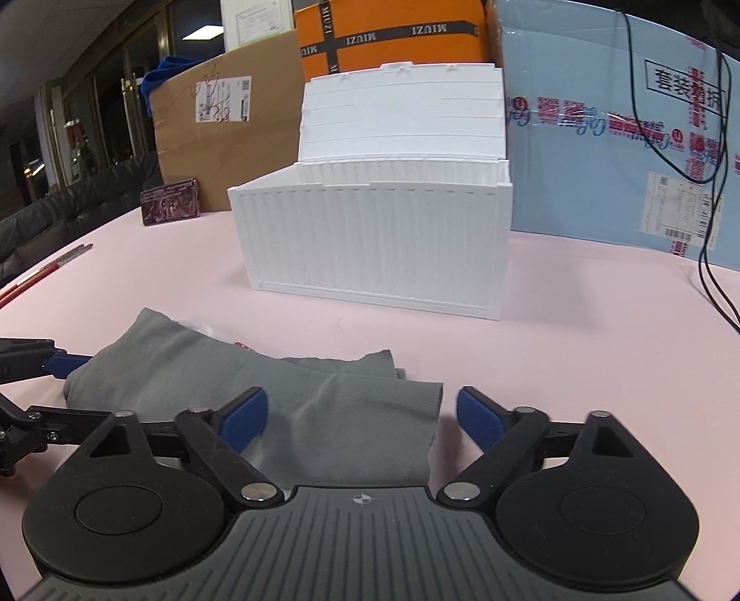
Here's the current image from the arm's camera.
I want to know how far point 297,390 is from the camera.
0.168 m
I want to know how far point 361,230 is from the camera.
0.235 m
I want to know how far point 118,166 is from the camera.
1.690 m
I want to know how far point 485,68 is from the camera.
0.249 m
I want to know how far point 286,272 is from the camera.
0.281 m
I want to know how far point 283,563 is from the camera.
0.037 m
